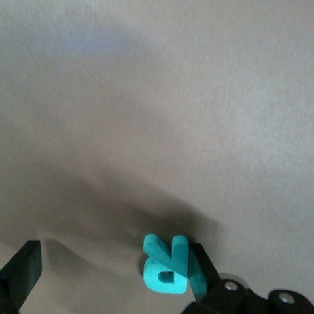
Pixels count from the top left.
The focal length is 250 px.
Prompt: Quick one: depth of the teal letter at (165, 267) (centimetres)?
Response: about 13.9 cm

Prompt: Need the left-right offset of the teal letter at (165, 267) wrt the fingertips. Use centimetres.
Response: 2.9 cm to the right

